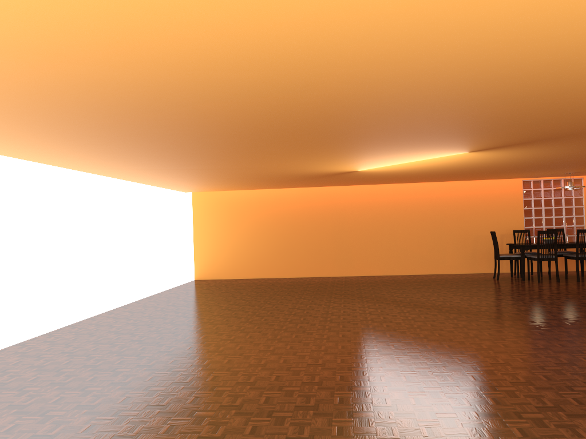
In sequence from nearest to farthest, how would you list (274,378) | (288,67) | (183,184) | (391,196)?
(288,67) < (274,378) < (183,184) < (391,196)

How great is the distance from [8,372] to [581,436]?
3.64m

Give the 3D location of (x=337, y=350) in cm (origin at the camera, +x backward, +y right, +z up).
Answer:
(-401, 35, -103)

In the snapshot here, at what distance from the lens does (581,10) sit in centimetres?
179

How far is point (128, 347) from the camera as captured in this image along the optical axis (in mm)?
4358

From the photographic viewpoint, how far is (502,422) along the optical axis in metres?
2.47

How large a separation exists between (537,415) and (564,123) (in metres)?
2.39

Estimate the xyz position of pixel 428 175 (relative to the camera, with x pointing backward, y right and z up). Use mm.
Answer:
(-7821, 2094, 683)

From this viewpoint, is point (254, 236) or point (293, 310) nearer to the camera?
point (293, 310)

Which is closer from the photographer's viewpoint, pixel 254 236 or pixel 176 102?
pixel 176 102

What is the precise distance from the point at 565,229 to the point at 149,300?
746cm

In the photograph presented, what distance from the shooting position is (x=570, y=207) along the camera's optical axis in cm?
937

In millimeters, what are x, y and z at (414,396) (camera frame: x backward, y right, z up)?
(-2877, 686, -1004)

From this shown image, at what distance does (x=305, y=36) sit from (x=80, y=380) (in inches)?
108

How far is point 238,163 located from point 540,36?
157 inches

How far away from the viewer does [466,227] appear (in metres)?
9.54

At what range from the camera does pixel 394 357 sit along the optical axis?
373cm

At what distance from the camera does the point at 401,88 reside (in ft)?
9.03

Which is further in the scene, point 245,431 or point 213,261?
point 213,261

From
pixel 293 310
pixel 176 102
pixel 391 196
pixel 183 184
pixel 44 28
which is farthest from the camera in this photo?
pixel 391 196

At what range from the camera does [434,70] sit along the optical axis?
2443 mm

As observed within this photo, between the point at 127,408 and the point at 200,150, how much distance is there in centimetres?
248

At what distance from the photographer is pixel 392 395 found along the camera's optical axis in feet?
9.54
